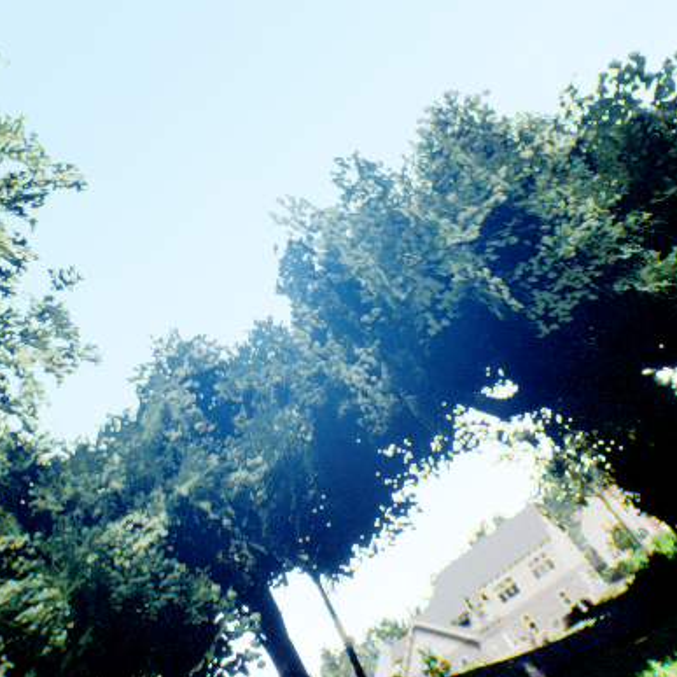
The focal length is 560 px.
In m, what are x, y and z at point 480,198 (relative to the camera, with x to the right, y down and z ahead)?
(4.95, -5.10, 20.44)

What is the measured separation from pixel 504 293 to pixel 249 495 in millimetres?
26355

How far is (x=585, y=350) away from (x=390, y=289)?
57.0 feet

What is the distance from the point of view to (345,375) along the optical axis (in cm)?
2497

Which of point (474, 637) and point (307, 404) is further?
point (474, 637)

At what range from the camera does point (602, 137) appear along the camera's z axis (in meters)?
22.6

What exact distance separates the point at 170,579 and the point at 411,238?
782 inches

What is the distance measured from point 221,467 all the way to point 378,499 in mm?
13458

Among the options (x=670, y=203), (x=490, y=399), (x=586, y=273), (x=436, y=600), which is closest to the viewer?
(x=586, y=273)

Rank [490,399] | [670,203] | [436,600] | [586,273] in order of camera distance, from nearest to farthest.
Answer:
[586,273], [670,203], [490,399], [436,600]

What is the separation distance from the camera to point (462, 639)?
65029 mm

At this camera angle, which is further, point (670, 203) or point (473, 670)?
point (473, 670)

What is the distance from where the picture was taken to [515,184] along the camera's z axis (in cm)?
1952

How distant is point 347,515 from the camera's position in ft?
139

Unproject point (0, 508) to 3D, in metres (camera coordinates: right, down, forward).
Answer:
(-19.47, 9.69, 31.31)

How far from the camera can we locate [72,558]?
24601 millimetres

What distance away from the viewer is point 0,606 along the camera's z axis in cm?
2791

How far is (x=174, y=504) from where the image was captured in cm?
3178

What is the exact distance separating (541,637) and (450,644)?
30.4 feet

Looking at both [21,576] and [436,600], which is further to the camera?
[436,600]

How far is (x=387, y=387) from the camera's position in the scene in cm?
2461

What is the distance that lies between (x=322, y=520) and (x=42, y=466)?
19.3 m

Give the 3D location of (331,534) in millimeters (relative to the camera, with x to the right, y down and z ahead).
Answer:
(-830, 13153, 40837)
